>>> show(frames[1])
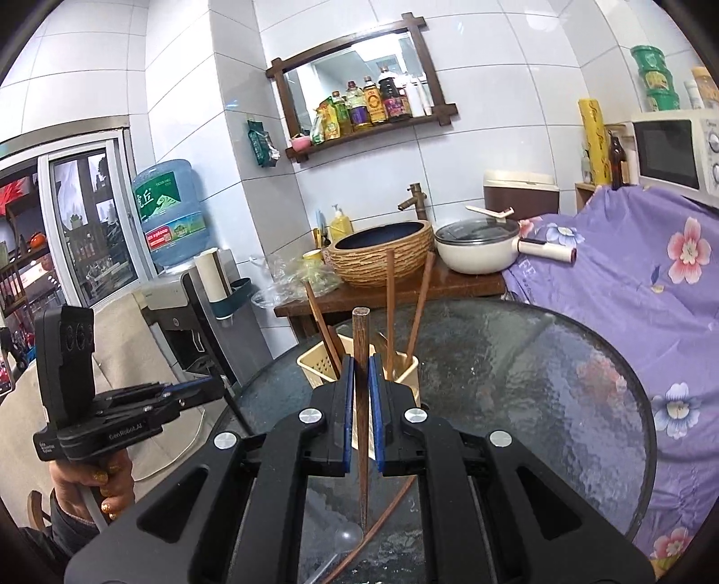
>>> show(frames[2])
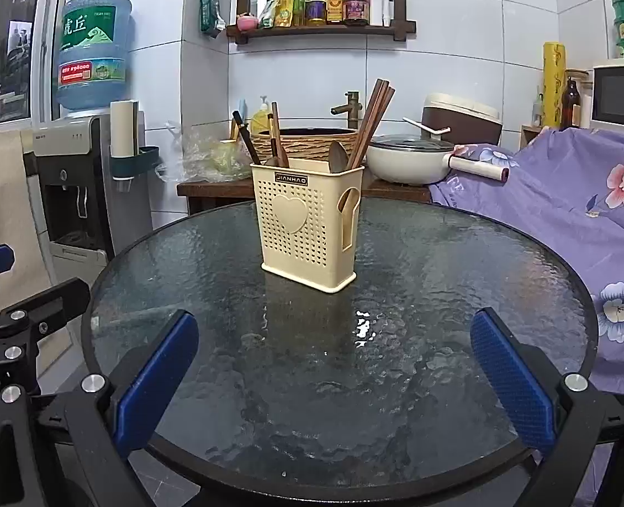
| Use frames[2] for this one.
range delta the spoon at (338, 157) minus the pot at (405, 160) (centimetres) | -49.1 |
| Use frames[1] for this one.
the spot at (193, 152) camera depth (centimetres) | 87.4 |
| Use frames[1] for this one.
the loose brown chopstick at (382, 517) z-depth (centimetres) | 24.1 |
